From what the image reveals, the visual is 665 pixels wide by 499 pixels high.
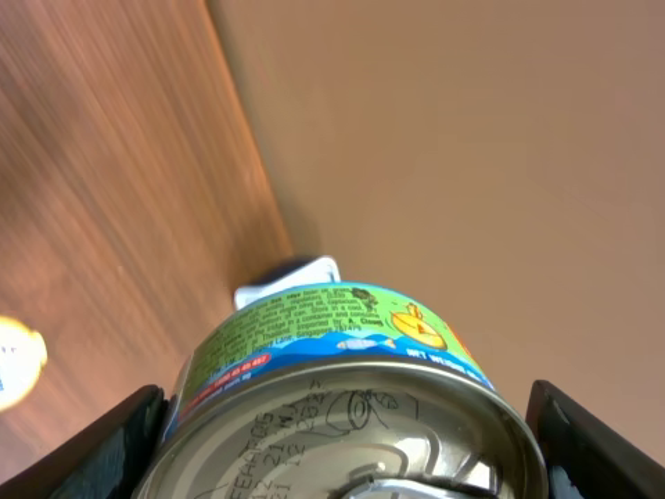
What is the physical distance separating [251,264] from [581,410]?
54.9 cm

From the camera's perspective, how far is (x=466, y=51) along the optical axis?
0.417 meters

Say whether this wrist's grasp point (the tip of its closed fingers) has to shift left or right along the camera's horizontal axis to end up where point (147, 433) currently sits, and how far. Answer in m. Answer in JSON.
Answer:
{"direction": "left", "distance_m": 0.037}

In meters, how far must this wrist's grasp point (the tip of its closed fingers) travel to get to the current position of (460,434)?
0.026

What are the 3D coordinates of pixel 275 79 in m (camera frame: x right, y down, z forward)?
(-0.069, -0.206, 0.547)

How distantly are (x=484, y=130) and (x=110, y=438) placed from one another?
0.447 meters

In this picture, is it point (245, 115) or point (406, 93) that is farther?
point (245, 115)

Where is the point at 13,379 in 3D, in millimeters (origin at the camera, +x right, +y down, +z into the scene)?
(-218, 89, 313)

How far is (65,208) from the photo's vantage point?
1.336 ft

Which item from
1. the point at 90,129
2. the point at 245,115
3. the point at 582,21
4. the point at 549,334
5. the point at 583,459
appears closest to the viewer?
the point at 583,459

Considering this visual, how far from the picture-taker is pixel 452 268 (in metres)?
0.561

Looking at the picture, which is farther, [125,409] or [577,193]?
[577,193]

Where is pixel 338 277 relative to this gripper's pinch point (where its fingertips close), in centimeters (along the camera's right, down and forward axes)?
(0.6, 0.5, 52.3)

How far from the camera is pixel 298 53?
51.1 centimetres

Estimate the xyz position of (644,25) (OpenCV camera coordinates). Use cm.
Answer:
(24.2, -17.4, 33.6)

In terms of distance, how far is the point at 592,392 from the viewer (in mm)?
549

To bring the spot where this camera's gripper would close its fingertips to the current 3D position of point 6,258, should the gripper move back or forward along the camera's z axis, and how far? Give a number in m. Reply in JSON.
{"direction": "forward", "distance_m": 0.275}

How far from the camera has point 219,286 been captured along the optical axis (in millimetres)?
560

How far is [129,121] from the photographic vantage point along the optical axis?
453 millimetres

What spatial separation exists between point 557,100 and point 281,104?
0.316 m

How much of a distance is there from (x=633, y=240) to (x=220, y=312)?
0.463m

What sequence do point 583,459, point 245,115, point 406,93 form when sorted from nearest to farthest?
1. point 583,459
2. point 406,93
3. point 245,115

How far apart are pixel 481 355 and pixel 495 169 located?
27.8 cm

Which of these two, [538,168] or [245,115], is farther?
[245,115]

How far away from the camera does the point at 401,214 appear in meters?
0.559

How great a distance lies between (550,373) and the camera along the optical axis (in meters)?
0.567

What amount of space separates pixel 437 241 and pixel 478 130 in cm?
15.1
